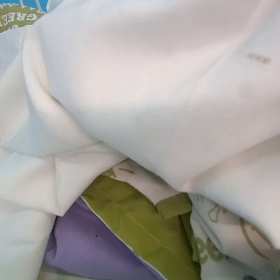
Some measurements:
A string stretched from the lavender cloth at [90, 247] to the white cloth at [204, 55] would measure 11.6 centimeters.
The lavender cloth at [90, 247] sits 14.5 centimeters from the camera.
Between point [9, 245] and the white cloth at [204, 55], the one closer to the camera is the white cloth at [204, 55].
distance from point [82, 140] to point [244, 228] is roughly 7.7 centimeters
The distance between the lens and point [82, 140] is 11.7 centimeters.
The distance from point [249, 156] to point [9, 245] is 13.0 centimeters.
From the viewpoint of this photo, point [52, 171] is 13.1 centimeters away.
